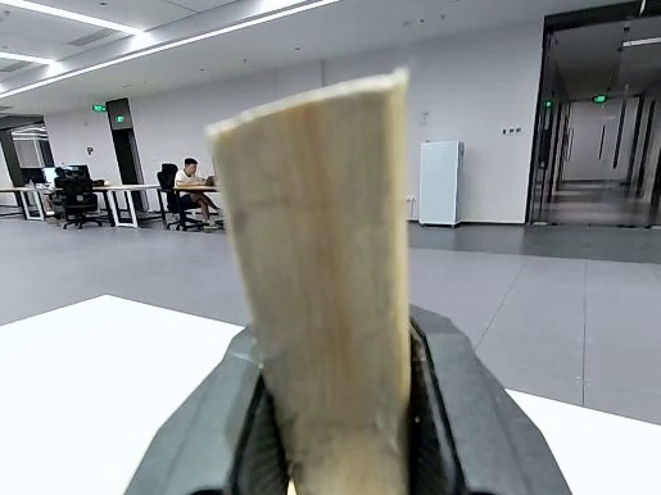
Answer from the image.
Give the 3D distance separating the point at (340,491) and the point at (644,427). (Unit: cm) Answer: about 38.6 cm
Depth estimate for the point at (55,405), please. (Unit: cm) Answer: about 42.3 cm
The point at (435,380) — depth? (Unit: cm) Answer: about 6.1 cm
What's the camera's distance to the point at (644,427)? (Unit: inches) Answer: about 12.4 in
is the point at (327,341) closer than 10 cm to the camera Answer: yes
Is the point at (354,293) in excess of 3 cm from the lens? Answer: yes
